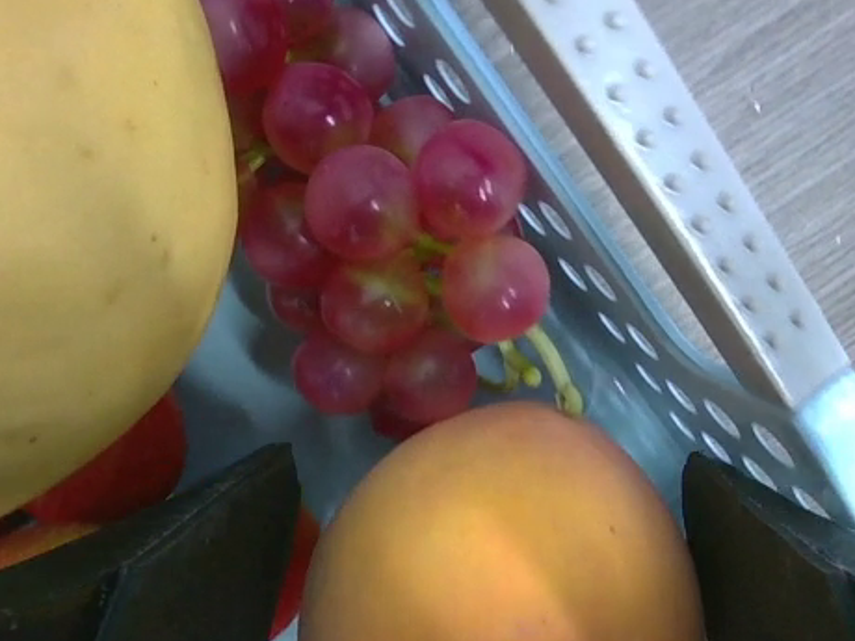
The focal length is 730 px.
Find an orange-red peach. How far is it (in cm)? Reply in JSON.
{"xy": [499, 619], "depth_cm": 10.1}
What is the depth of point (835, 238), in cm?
18.3
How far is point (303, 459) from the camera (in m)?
0.171
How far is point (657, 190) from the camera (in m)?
0.089
